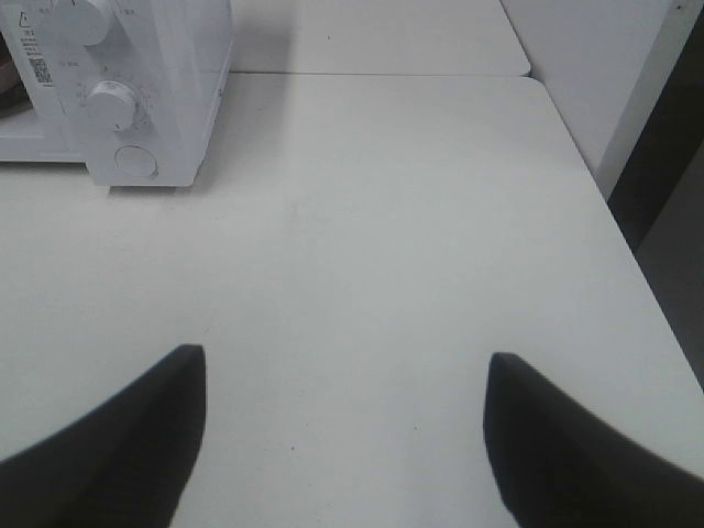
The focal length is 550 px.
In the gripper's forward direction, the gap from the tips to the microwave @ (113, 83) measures 353 mm.
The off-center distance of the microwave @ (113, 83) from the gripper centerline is 179 mm left.
